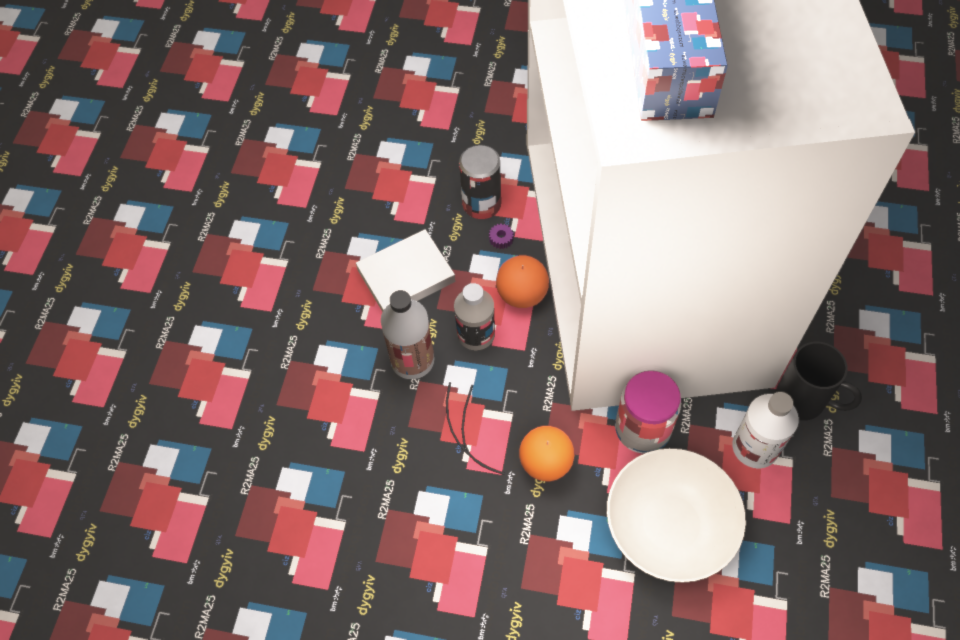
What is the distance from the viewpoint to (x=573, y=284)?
1.56 meters

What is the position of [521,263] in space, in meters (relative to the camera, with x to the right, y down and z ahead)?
(0.064, -0.088, 1.511)

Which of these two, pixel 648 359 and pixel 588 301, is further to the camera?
pixel 648 359

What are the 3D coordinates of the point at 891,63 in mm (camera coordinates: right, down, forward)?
(754, -470, 1784)

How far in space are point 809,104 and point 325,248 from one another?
2.892ft

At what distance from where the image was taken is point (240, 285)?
1598 millimetres

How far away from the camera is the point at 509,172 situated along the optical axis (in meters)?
1.69

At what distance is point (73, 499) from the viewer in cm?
142.9

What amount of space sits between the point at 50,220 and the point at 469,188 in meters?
0.73

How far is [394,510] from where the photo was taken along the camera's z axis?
4.609 feet

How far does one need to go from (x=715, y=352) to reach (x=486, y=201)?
469 millimetres

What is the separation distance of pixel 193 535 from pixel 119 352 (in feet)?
1.11

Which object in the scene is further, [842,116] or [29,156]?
[29,156]

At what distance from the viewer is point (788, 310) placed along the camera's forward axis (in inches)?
49.68

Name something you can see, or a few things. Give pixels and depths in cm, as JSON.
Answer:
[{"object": "bottle", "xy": [407, 336], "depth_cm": 138.9}, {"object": "gear", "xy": [499, 232], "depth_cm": 162.0}]

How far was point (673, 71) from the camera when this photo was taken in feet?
3.00

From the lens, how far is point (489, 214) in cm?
163.3

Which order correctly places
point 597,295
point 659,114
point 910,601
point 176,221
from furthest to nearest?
point 176,221 → point 910,601 → point 597,295 → point 659,114
